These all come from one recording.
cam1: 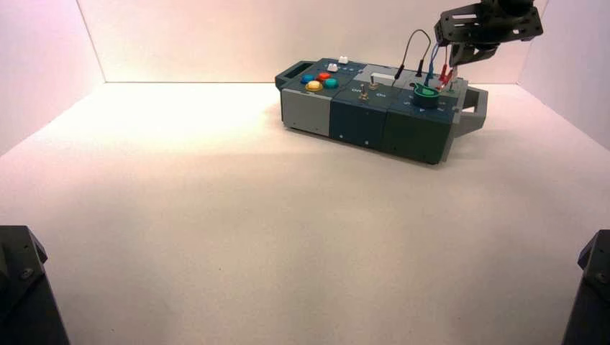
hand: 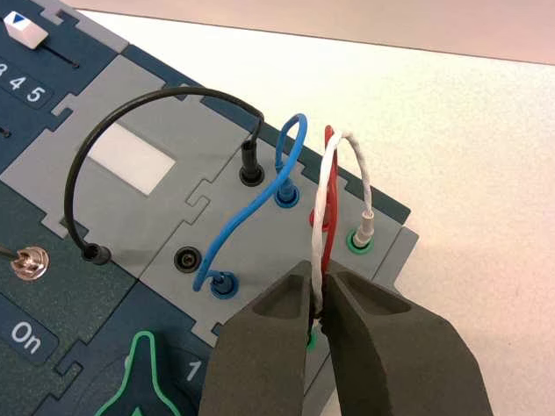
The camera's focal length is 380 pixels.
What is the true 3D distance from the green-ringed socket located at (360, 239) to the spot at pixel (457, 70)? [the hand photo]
Around 0.236 meters.
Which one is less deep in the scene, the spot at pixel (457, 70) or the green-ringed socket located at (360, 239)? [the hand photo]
The green-ringed socket located at (360, 239).
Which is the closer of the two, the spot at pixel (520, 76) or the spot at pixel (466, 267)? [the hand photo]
The spot at pixel (466, 267).
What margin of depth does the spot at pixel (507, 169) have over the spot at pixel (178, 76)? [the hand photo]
Around 0.072 meters.
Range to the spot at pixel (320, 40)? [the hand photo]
Around 0.342 meters.
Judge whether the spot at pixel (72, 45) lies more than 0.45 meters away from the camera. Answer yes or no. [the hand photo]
No.
